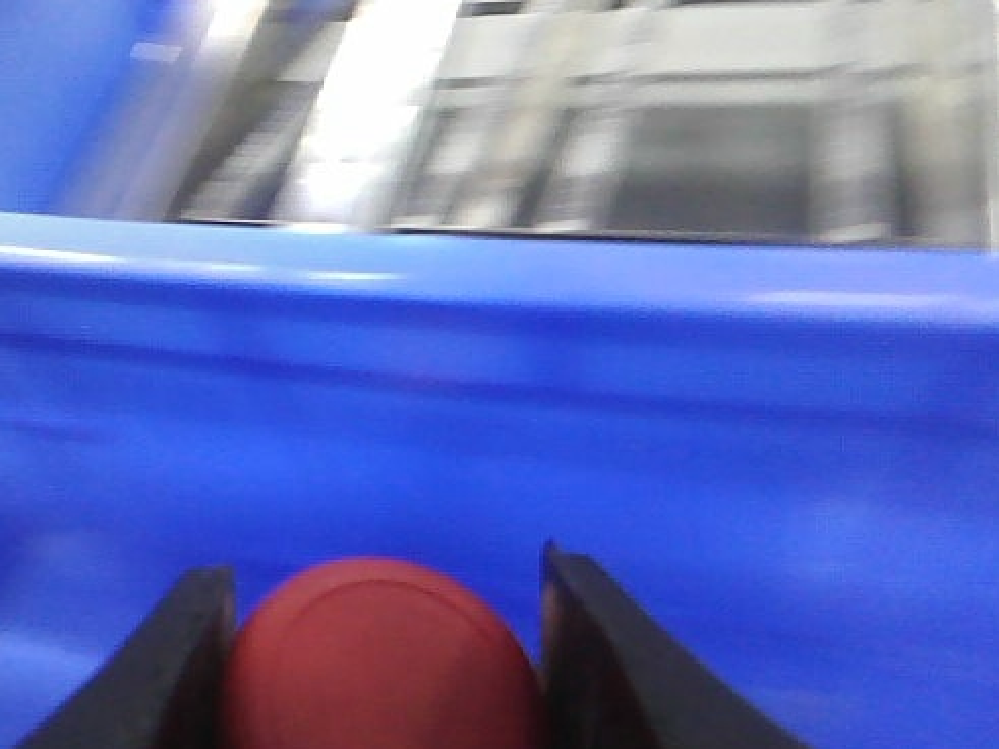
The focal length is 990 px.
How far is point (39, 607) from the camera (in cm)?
33.9
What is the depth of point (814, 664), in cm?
27.2
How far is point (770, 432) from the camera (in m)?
0.191
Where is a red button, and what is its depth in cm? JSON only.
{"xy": [385, 737], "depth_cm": 9.9}
